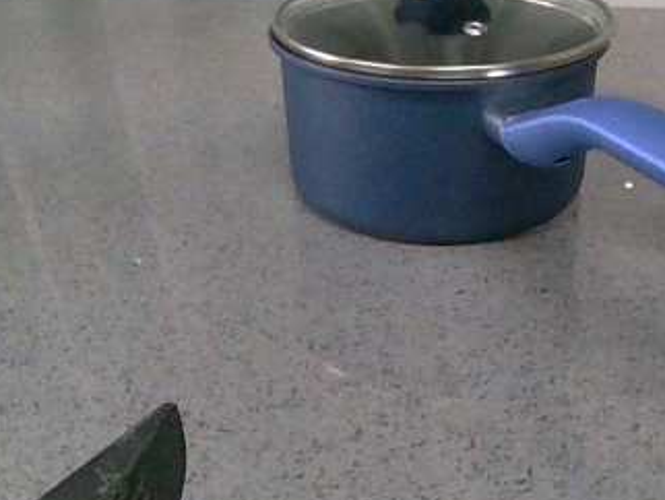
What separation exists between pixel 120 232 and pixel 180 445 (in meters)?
0.33

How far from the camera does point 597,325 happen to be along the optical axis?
1.081 ft

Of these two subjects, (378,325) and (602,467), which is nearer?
(602,467)

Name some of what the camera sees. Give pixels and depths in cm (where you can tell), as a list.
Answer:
- dark blue saucepan [418, 141]: 35.8 cm
- glass lid [445, 23]

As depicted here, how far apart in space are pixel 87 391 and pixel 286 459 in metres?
0.09

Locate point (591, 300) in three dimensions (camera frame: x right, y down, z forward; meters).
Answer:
(0.112, 0.022, 0.345)

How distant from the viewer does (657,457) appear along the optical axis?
266mm

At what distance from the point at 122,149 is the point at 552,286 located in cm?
27.7

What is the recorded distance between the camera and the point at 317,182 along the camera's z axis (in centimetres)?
40.6

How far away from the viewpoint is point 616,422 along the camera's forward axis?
0.921 feet

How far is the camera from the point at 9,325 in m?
0.36

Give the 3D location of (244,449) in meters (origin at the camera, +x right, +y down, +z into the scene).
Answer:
(-0.029, 0.067, 0.285)

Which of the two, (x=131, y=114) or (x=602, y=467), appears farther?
(x=131, y=114)

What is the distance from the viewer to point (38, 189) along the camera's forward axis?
46.8 cm

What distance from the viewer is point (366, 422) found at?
292mm

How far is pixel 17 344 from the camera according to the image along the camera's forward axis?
0.35 metres

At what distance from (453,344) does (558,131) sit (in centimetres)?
9.3

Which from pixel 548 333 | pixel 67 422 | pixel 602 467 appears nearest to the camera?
pixel 602 467
